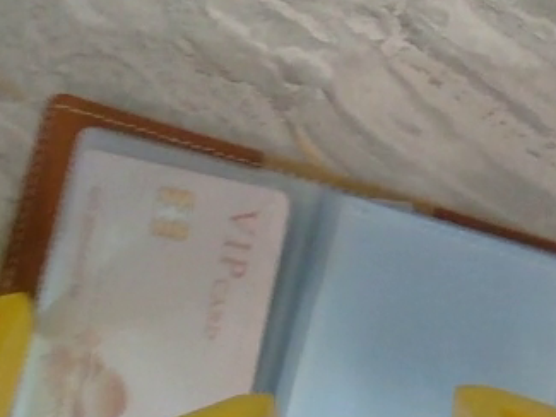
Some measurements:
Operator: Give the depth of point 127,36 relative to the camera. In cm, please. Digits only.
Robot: 17.6
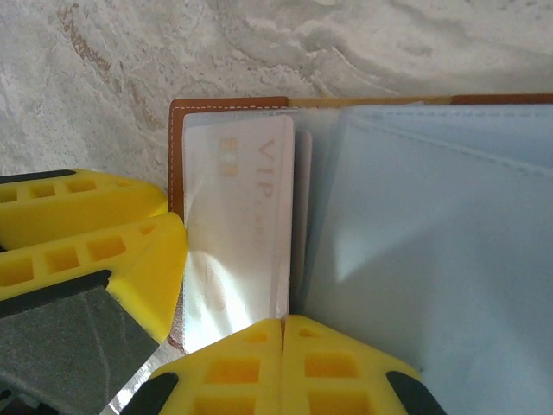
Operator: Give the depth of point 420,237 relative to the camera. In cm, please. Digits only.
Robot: 7.3
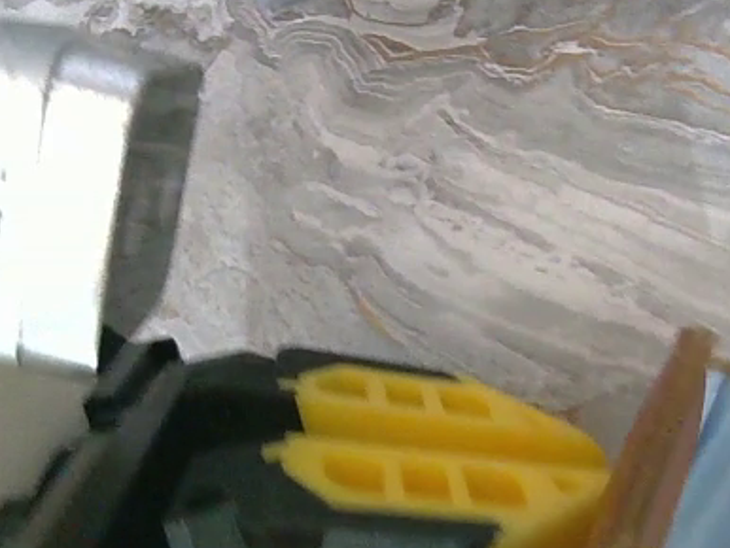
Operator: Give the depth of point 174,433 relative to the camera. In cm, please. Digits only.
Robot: 12.9
